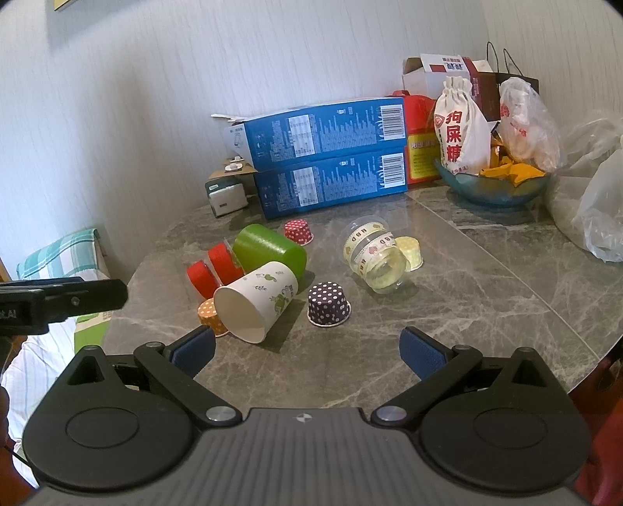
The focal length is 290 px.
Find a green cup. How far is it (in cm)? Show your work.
Location: (269, 249)
Edges: (232, 245), (307, 256)
Size in the image = √((307 − 232)² + (256 − 245)²) = 76 px
Actual size ≈ 10.3 cm
Distance from the camera = focal length × actual size / size in the image = 290 × 10.3 / 76 = 39.3 cm
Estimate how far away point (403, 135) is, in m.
0.525
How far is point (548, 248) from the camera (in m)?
0.324
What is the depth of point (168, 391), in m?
0.063
